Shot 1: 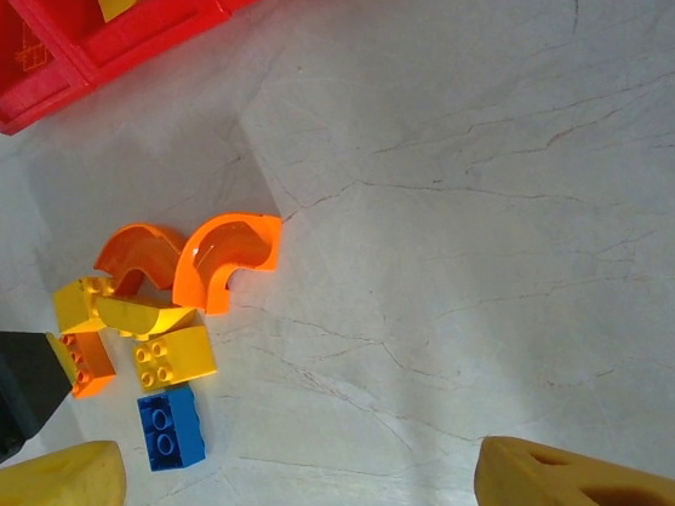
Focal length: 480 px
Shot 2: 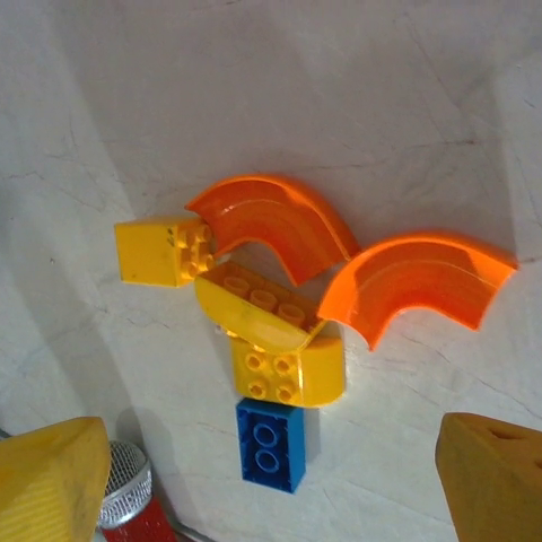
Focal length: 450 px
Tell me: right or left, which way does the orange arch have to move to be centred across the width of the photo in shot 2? left
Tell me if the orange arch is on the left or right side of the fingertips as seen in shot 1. left
